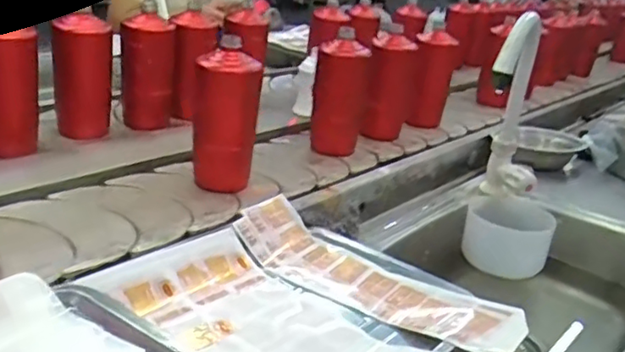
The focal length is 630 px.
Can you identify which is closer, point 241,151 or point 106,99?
point 241,151

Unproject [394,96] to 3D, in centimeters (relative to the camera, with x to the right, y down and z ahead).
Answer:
(13.9, -13.6, 107.1)

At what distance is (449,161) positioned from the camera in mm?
1056

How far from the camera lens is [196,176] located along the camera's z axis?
81.6cm

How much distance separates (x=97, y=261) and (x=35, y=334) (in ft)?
0.546

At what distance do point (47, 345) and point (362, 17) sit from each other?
3.303 feet

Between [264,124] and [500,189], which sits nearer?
[500,189]

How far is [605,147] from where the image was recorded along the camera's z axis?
3.451 feet

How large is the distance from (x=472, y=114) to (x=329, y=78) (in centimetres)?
45.1

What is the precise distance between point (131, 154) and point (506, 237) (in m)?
0.530

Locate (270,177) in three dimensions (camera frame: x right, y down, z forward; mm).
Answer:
(-57, 2, 861)

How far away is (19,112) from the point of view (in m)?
0.826

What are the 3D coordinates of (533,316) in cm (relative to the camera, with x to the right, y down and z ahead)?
(31.0, 19.7, 88.1)

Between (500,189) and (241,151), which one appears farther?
(500,189)

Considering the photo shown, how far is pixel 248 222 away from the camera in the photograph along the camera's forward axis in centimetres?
70.1

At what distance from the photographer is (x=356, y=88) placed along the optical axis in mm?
1008

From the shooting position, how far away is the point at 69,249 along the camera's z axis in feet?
2.109

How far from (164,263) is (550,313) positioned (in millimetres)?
546

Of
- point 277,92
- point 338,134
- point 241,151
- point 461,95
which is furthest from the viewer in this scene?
point 461,95

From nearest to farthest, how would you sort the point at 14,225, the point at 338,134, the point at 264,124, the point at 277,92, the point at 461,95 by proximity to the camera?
the point at 14,225 < the point at 338,134 < the point at 264,124 < the point at 277,92 < the point at 461,95

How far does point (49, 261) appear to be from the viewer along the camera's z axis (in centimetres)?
61.7

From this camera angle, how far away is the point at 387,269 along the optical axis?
68.8cm

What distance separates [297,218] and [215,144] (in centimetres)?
14.7
